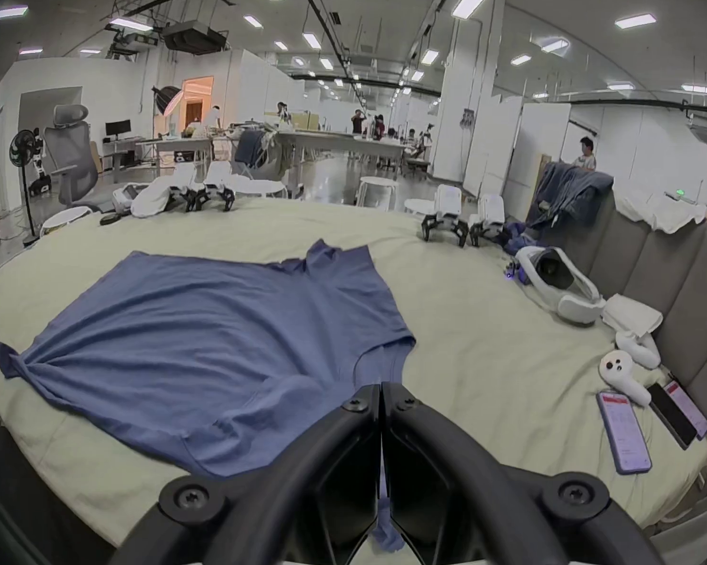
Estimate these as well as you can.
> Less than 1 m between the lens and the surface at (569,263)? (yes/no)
Yes.
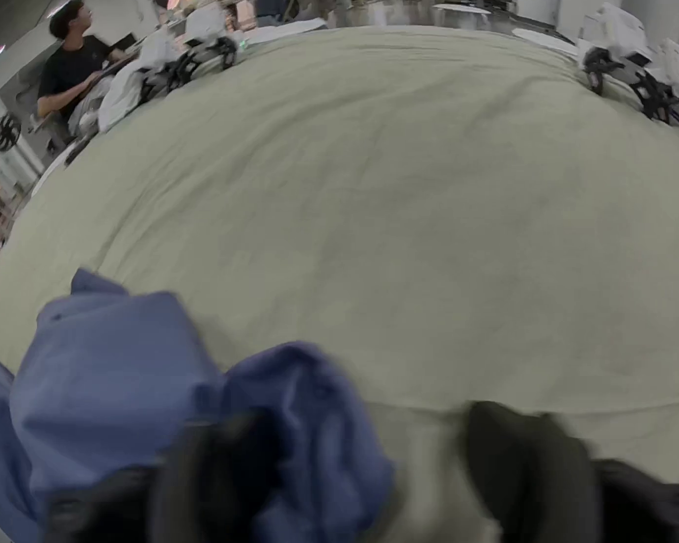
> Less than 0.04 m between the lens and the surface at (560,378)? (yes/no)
No.
